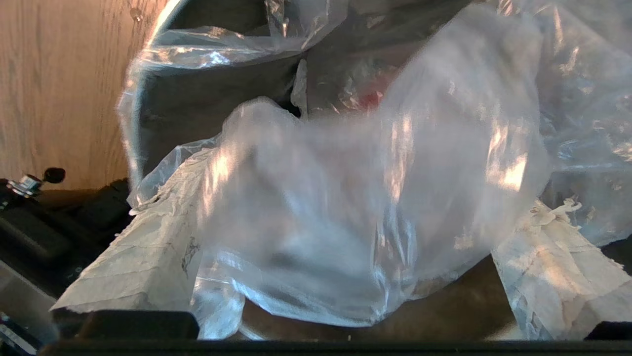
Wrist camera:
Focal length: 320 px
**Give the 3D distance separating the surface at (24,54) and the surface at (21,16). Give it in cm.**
Close to 6.7 centimetres.

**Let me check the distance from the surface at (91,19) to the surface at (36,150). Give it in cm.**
My estimate is 34.1 centimetres.

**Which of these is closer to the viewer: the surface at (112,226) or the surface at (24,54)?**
The surface at (112,226) is the nearer one.

